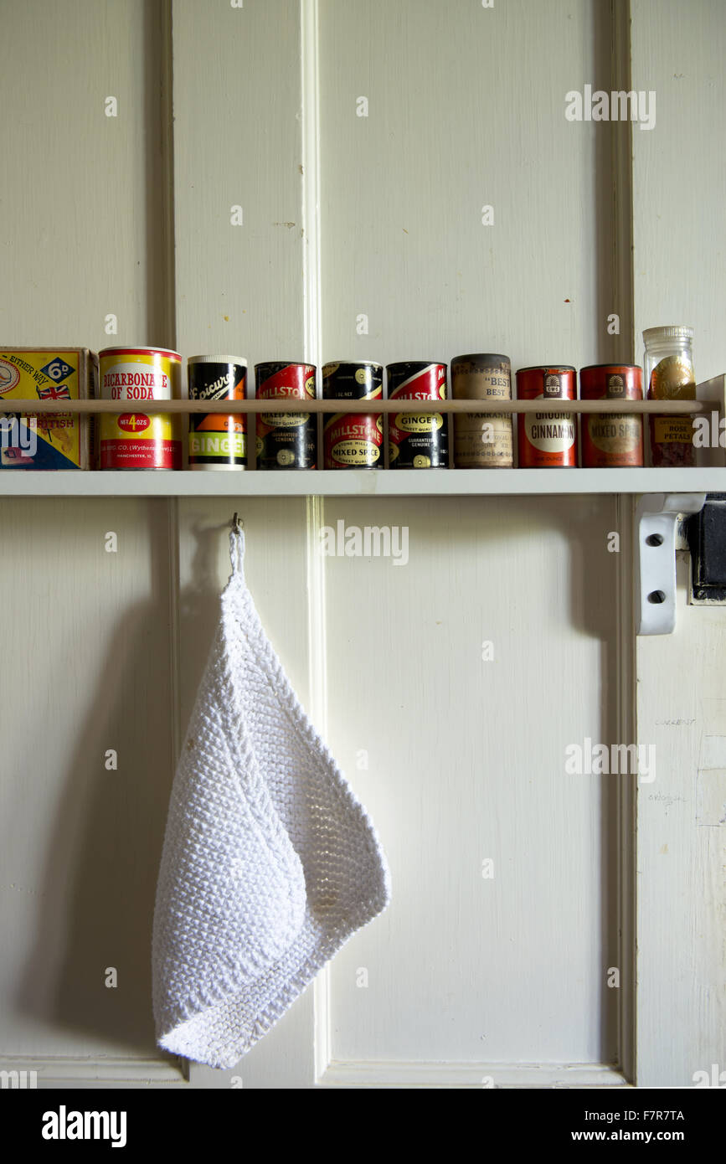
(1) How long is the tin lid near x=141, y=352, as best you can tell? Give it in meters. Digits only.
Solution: 0.062
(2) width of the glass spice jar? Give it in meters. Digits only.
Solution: 0.037
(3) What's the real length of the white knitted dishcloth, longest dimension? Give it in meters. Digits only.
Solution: 0.428
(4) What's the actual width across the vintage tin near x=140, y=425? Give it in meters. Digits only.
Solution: 0.058
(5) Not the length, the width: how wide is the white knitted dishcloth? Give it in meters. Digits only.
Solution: 0.177
